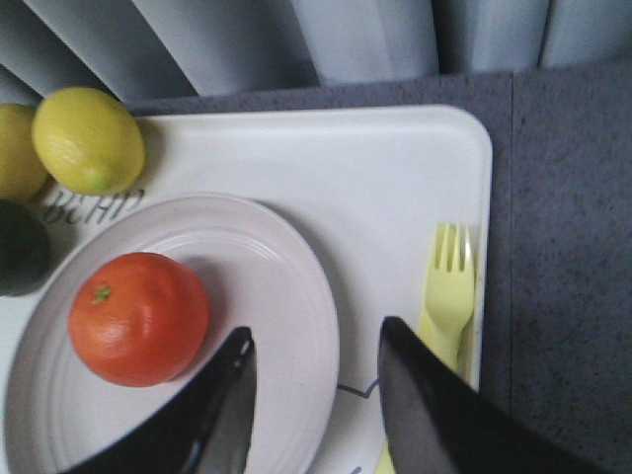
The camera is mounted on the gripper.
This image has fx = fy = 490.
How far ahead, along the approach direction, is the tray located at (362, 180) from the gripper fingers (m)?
Estimated 0.185 m.
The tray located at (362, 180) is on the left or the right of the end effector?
Should be right.
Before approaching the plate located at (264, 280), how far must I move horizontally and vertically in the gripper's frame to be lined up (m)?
It's 0.033 m left and 0.058 m down.
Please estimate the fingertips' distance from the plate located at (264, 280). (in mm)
The plate located at (264, 280) is 169 mm away.
